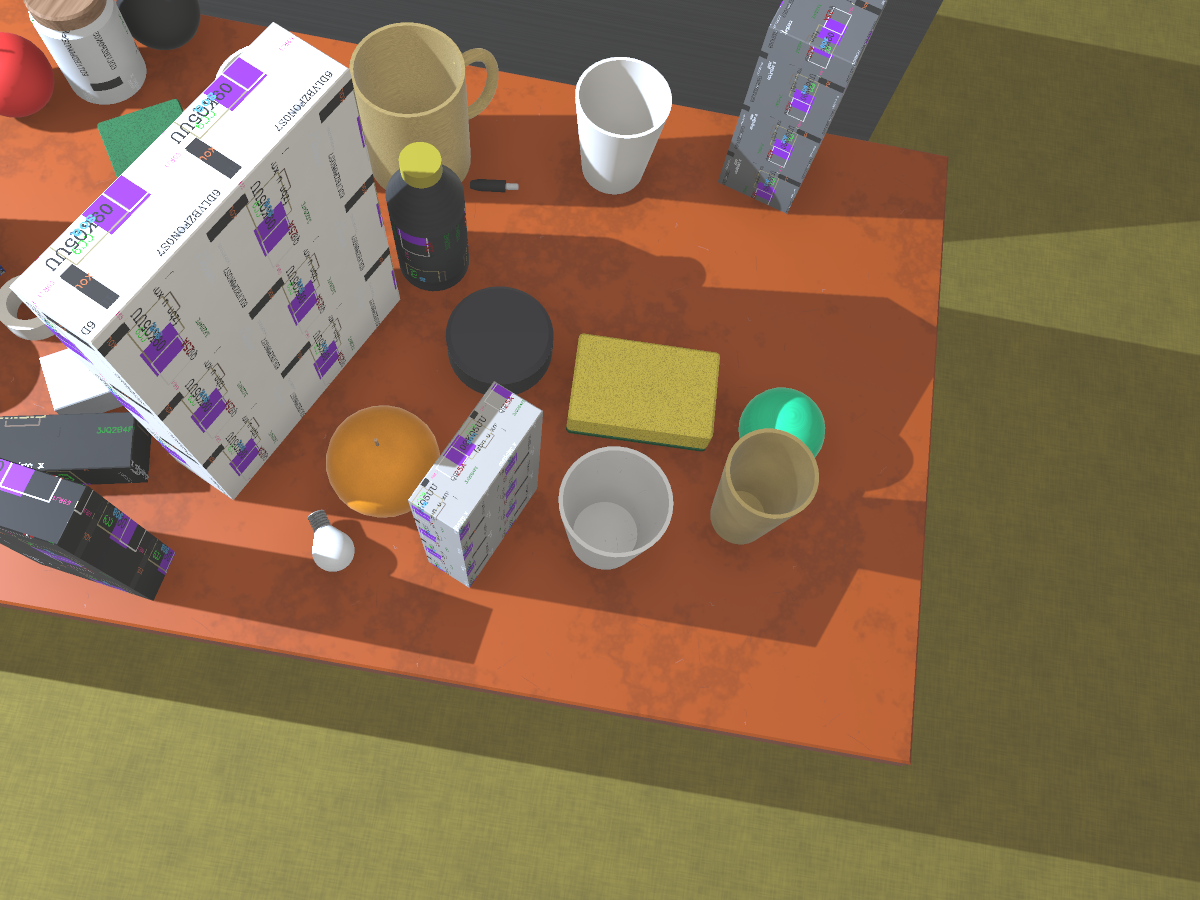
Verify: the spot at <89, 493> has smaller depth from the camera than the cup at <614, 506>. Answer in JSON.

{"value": true}

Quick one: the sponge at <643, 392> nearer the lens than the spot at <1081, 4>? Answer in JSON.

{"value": true}

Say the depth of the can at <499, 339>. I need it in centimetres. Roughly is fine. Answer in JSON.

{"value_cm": 82}

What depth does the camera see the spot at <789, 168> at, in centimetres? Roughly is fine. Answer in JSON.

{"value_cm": 86}

